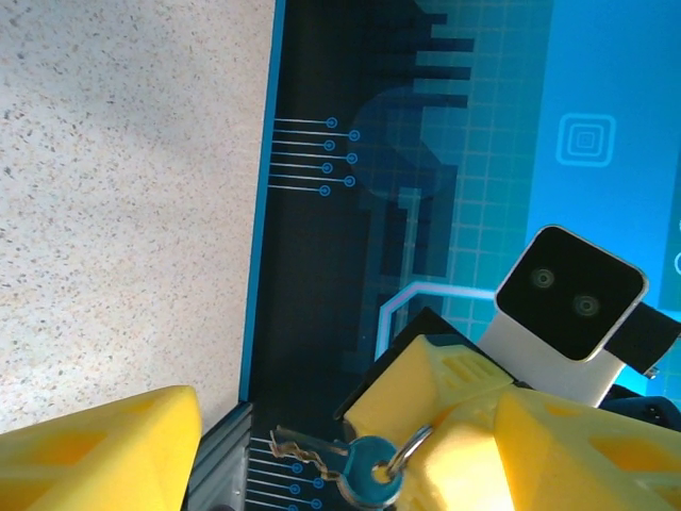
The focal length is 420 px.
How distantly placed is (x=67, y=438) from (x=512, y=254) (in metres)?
0.64

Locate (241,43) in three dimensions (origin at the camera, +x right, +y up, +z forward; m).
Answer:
(-0.125, 0.265, 0.516)

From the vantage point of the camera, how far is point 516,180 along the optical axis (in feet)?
2.05

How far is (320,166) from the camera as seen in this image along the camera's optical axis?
0.68 m

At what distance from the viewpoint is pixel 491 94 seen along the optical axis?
2.068ft

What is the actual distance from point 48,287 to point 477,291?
0.55 meters

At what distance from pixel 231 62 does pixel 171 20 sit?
0.12 m

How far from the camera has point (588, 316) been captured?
0.15 metres

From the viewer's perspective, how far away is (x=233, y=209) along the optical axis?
552 mm

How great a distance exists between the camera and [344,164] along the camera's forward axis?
2.200 feet

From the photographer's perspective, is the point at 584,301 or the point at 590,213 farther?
the point at 590,213

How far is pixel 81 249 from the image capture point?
0.30 meters

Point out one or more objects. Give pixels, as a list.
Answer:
- ring (412,448)

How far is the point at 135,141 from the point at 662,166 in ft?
2.23

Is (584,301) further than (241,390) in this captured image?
No

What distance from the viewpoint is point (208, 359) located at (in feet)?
1.71

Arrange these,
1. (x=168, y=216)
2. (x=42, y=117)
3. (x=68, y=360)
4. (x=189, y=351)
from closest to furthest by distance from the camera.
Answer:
(x=42, y=117)
(x=68, y=360)
(x=168, y=216)
(x=189, y=351)

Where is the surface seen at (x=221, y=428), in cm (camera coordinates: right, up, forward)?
(-16.7, -24.4, 58.0)
